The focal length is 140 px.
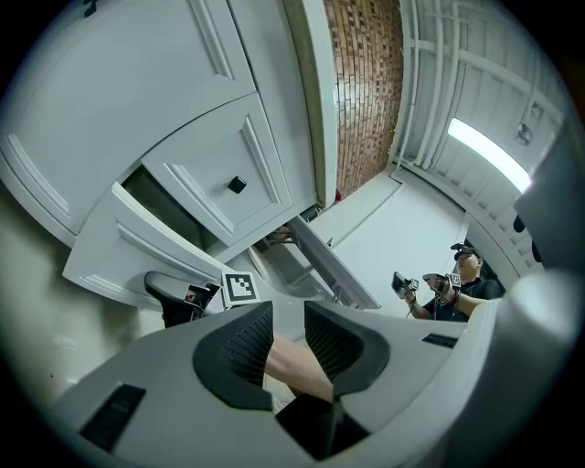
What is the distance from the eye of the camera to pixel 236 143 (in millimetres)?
213

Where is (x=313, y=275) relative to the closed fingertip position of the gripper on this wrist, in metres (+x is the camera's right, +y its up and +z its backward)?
(0.166, -0.318, -1.031)

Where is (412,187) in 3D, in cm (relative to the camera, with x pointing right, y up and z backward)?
(165.1, 61.3, -149.7)

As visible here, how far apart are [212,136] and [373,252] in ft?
4.556

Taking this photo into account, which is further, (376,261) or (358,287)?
(376,261)

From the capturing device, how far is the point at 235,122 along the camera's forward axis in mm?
188

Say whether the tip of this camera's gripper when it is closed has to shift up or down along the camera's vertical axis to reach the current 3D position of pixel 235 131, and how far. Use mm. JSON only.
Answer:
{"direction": "up", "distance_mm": 229}

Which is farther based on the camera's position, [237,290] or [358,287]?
[358,287]

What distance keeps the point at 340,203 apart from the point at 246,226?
1.446 m

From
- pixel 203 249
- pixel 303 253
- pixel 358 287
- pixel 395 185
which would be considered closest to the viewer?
pixel 203 249

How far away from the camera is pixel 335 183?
1.276 feet

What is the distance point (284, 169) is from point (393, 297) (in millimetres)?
1281

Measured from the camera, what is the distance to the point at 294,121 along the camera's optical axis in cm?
23.9

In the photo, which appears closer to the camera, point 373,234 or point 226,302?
point 226,302

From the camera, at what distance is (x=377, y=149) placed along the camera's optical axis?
1329 millimetres

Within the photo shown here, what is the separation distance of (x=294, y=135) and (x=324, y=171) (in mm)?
119

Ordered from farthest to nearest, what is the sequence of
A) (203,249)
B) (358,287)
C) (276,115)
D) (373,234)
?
1. (373,234)
2. (358,287)
3. (203,249)
4. (276,115)

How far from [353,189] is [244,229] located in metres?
1.603

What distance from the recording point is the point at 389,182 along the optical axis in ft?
5.303

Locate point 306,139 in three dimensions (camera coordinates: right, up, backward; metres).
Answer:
(0.032, 0.215, -0.283)

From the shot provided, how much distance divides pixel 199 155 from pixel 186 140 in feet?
0.112

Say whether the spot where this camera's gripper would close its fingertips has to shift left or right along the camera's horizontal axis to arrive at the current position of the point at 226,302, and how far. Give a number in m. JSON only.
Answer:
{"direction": "left", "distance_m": 0.112}

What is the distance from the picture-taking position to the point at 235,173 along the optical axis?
25.0 centimetres

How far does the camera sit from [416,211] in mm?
1308

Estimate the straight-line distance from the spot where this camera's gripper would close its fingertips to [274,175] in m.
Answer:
0.268

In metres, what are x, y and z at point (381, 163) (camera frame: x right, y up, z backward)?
(1.217, 0.948, -1.581)

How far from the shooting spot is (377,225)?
132.6 cm
